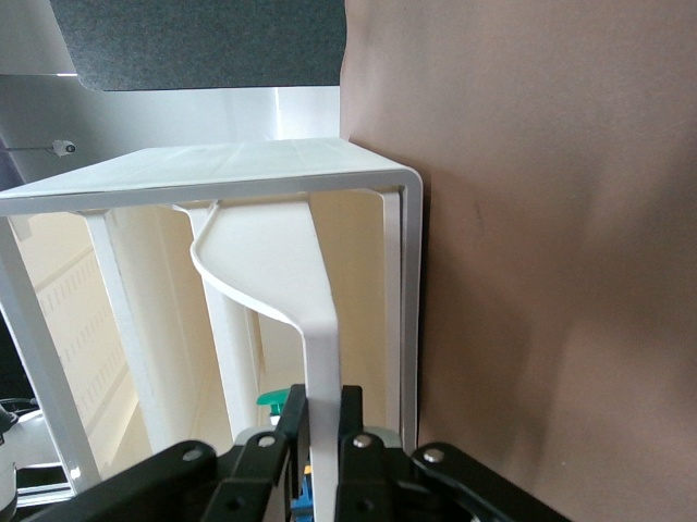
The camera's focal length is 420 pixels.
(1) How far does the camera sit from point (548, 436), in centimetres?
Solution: 17.6 centimetres
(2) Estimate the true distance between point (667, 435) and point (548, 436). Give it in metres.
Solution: 0.063 metres
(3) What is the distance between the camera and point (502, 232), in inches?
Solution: 8.0 inches
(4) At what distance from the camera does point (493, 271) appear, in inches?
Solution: 8.4 inches
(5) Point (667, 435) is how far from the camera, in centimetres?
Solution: 11.9 centimetres
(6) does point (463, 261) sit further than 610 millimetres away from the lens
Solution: no
